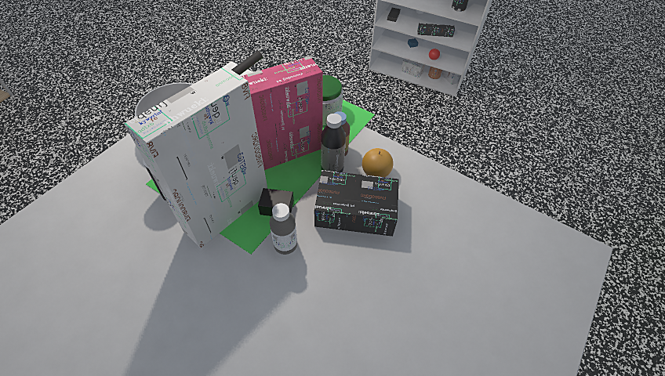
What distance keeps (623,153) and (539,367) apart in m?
1.890

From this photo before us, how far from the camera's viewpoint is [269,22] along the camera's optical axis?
2726 mm

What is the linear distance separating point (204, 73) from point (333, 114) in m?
1.839

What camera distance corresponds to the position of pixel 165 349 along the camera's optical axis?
2.218 feet

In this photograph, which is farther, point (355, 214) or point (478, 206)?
point (478, 206)

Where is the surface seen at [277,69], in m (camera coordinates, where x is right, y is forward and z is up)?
(-0.108, 0.778, 0.234)

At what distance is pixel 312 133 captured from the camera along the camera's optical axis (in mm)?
898

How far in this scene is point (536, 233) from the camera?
832 millimetres

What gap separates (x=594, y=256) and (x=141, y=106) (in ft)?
3.393

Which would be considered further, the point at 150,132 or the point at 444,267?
the point at 444,267

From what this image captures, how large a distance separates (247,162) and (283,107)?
0.139 meters

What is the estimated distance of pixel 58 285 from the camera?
73.9 centimetres

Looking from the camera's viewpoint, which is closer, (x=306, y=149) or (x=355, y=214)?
(x=355, y=214)

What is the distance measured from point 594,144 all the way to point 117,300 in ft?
7.552

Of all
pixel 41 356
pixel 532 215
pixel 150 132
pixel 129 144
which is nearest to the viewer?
pixel 150 132

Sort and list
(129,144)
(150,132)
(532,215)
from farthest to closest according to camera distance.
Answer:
(129,144)
(532,215)
(150,132)

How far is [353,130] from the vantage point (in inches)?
39.26

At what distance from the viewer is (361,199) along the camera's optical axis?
2.610 feet

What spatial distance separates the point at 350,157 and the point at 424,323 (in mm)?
413

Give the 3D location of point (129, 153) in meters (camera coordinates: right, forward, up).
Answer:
(-0.482, 0.937, 0.083)

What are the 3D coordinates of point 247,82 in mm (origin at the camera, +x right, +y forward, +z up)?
(-136, 628, 168)

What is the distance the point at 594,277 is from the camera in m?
0.775

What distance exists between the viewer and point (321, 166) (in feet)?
3.000
